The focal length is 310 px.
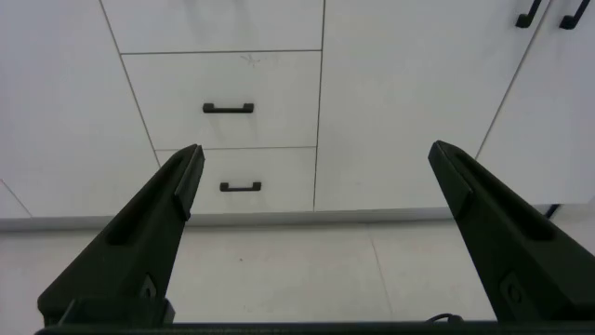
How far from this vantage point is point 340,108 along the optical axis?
0.646 meters

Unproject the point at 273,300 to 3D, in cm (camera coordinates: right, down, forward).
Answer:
(-5.1, 30.9, 75.2)

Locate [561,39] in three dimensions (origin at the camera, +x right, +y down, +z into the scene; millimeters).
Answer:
(497, -250, 567)

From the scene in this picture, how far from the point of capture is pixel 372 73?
601 millimetres

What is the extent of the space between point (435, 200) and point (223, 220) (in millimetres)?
597

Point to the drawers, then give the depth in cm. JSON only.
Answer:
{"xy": [228, 98], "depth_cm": 63.0}

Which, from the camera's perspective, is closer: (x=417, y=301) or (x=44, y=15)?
(x=44, y=15)

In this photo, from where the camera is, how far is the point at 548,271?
0.071 metres

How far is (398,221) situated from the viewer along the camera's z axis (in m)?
0.936

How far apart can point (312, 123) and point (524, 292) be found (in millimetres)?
607

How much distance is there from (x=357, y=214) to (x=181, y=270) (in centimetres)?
51.2

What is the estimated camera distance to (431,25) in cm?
54.8

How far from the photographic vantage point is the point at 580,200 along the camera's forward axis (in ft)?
2.756

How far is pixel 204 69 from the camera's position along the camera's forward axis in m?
0.593

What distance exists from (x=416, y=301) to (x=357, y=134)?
17.20 inches

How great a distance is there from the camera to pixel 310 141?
697mm

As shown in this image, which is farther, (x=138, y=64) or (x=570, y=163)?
(x=570, y=163)

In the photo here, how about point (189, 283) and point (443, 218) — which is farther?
point (443, 218)
